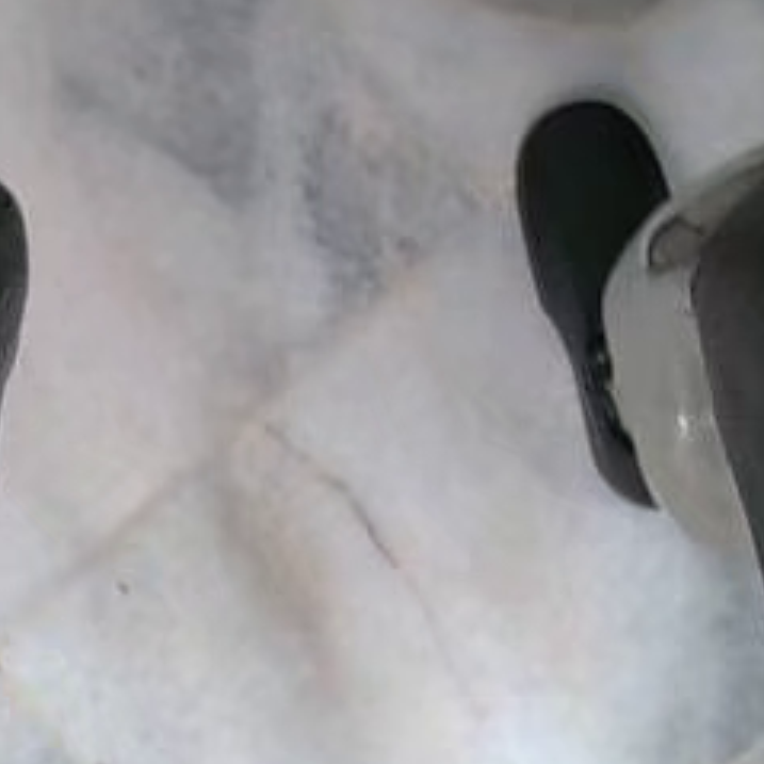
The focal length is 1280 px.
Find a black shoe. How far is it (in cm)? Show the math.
Pixel: (589, 177)
Edge pixels: (592, 103), (592, 455)
Apparent size = 455 − 103 = 352 px
Actual size ≈ 16.4 cm
Depth = focal length × actual size / apparent size = 1280 × 16.4 / 352 = 59.6 cm
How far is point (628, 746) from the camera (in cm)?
60.6
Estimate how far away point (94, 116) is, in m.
0.626
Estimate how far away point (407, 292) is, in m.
0.609
